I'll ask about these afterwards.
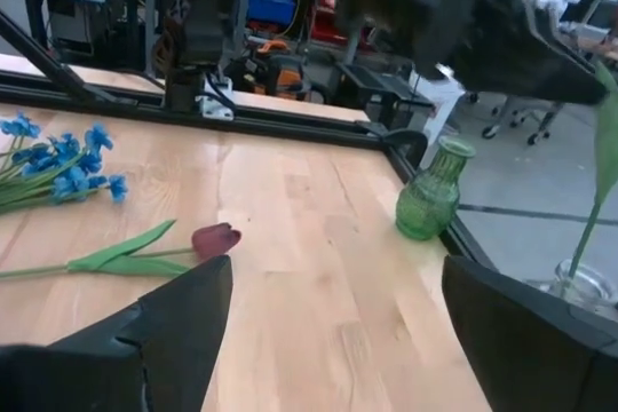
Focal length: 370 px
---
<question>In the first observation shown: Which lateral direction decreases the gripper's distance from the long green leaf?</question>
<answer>left</answer>
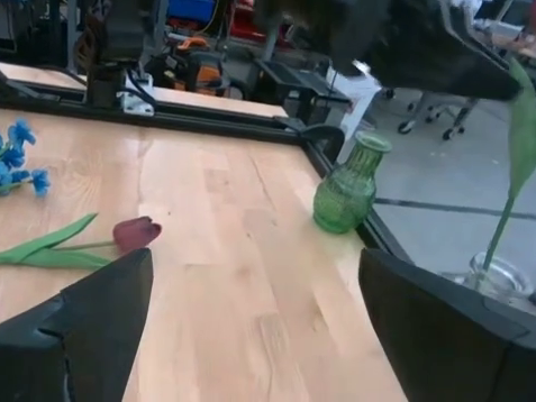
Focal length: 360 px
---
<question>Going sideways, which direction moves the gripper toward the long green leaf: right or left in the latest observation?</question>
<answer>left</answer>
